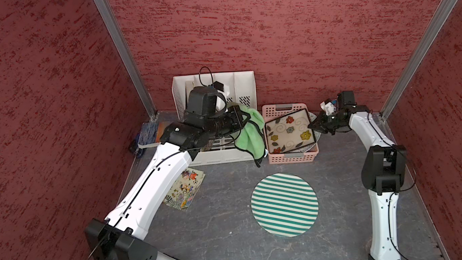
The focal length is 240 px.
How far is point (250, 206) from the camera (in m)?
0.91
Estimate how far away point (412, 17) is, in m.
0.90
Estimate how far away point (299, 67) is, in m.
1.06
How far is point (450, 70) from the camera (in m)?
0.85
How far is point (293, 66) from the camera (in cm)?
105.7
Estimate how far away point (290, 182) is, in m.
0.98
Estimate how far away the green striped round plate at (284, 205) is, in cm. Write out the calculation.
Physical size ~ 26.3 cm
Edge pixels: (249, 205), (319, 205)
Apparent size = 319 - 249 = 70 px
Distance = focal length * physical size / apparent size = 240 * 26.3 / 70 = 90.2 cm
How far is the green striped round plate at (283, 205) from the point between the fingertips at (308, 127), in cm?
34.6
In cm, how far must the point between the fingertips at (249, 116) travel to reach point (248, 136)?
6.5
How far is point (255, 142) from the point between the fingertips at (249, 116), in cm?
8.5
